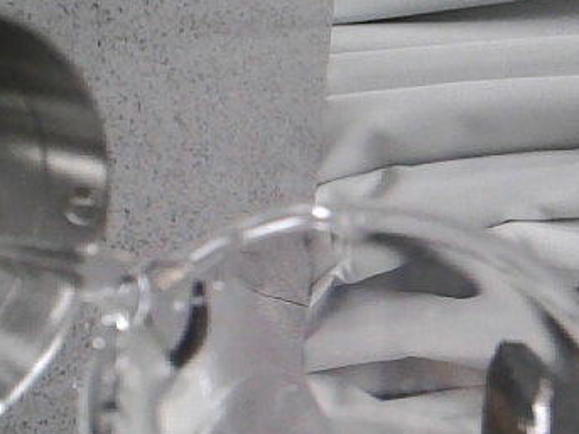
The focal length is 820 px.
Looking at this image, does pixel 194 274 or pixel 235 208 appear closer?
pixel 194 274

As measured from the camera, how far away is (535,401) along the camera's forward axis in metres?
0.094

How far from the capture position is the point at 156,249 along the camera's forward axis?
391mm

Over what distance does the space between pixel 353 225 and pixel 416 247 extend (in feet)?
0.040

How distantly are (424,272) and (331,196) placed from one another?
1.403 feet

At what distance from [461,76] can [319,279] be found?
424 millimetres

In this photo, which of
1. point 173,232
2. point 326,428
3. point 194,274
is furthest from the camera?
point 173,232

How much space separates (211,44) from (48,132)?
0.341m

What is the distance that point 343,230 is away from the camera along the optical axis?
0.150m

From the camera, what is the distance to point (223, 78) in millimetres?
444

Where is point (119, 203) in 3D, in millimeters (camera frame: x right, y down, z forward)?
(-73, -6, 364)

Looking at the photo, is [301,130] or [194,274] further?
[301,130]

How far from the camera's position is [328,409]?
11.8cm

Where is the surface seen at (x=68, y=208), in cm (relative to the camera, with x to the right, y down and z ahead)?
(-2.7, -0.1, 10.4)

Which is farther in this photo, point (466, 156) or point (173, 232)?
point (466, 156)

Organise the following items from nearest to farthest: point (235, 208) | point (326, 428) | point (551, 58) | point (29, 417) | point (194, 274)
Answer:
point (194, 274), point (326, 428), point (29, 417), point (235, 208), point (551, 58)

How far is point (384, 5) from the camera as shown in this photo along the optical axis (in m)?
0.580

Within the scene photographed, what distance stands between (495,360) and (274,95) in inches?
15.84

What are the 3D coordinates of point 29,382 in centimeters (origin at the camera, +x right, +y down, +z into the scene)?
(-3.0, 1.9, 9.9)

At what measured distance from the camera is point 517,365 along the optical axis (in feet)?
0.339

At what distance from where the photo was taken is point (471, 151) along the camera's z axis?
538 millimetres

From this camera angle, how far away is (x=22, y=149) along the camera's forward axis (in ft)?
0.330

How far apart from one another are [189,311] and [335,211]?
1.577ft
